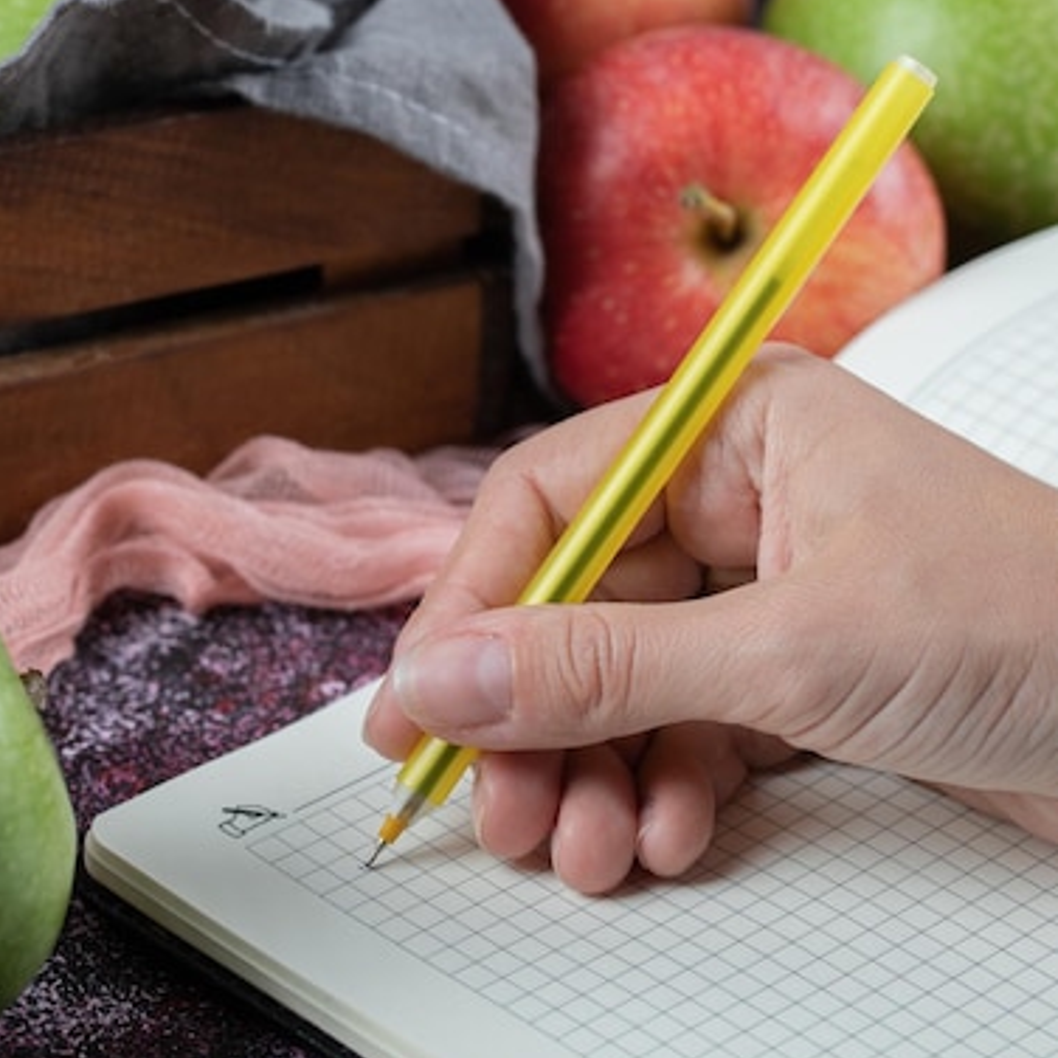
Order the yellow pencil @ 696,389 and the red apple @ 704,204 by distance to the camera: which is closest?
The yellow pencil is closest.
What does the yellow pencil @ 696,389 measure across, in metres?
I'd put it at 0.008m.
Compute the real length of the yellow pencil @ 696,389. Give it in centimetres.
Estimated 14.5cm.
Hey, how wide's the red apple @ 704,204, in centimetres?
That'd be about 7.4cm.
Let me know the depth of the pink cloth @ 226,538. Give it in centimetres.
It's about 67.7cm away.
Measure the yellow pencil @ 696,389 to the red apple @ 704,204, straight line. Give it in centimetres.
Roughly 15.4cm.
